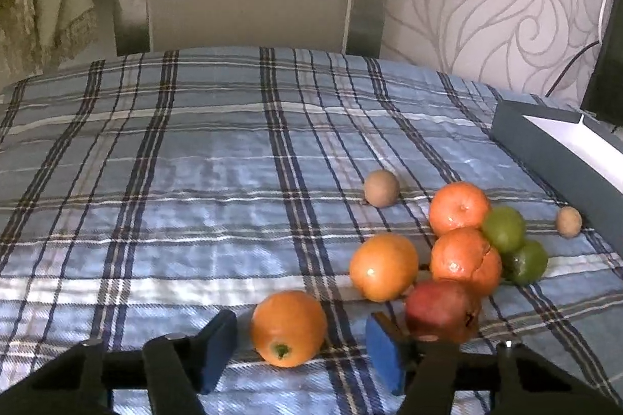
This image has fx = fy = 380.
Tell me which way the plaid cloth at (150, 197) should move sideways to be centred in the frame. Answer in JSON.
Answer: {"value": "right"}
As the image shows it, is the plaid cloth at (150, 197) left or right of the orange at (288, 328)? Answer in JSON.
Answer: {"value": "left"}
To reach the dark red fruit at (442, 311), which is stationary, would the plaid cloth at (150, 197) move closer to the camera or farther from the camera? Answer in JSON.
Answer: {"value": "closer"}
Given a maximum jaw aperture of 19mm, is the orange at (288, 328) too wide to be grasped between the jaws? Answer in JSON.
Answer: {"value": true}
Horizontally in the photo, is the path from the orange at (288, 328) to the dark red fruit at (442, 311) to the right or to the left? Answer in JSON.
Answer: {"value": "right"}
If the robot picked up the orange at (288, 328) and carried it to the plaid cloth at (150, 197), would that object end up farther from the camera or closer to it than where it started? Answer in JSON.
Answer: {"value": "farther"}
